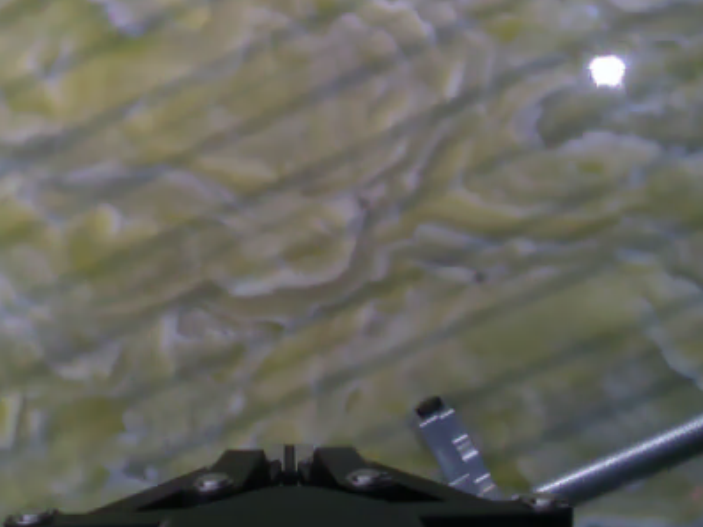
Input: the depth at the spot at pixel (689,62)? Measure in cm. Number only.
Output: 46.6
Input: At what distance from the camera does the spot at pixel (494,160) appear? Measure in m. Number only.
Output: 0.469
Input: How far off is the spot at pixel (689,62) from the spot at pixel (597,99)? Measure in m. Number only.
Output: 0.055
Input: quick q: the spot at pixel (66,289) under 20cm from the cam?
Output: No
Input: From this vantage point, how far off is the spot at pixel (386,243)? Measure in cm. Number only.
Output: 47.3
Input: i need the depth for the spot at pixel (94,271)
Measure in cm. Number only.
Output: 47.2
